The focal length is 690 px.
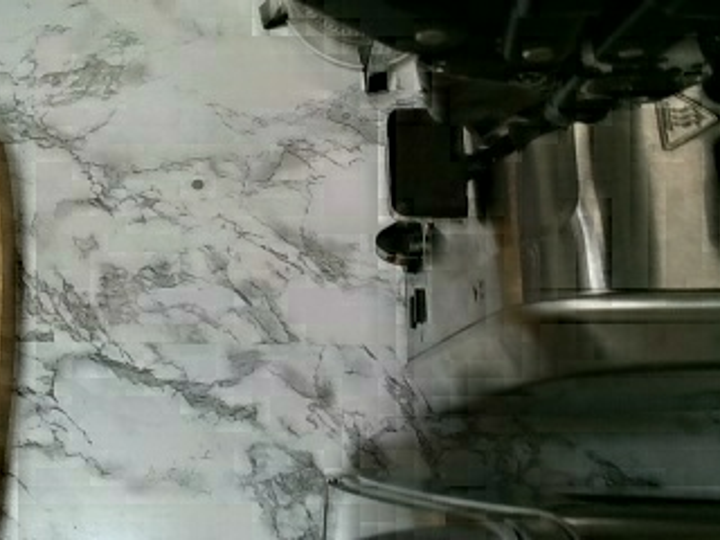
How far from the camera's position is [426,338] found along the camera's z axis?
0.305 m

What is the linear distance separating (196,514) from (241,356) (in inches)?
3.07

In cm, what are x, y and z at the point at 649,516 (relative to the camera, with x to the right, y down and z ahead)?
(7.7, 6.5, 18.3)

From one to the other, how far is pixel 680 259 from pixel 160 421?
255mm

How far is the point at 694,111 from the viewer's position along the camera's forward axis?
207 mm

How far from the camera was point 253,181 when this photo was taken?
1.260ft

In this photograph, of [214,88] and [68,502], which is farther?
[214,88]

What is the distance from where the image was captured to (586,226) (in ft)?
0.676

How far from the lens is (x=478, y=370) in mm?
255

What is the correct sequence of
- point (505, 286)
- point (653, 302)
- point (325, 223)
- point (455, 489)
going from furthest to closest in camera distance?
point (325, 223) → point (455, 489) → point (505, 286) → point (653, 302)

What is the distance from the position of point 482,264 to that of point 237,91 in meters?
0.220

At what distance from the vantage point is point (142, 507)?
33.8 cm

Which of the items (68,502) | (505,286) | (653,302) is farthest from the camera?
(68,502)

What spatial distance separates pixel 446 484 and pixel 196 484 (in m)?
0.126

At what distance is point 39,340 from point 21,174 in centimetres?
8.9

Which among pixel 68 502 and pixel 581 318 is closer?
pixel 581 318

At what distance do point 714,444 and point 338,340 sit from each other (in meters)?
0.217

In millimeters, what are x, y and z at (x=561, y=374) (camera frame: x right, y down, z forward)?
(62, 32, 212)

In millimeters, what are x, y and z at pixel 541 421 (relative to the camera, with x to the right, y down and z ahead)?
(98, 82, 374)

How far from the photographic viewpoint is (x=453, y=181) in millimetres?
238

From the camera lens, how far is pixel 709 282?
199mm

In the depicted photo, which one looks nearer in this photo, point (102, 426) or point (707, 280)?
point (707, 280)

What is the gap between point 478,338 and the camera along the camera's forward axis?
0.241 meters
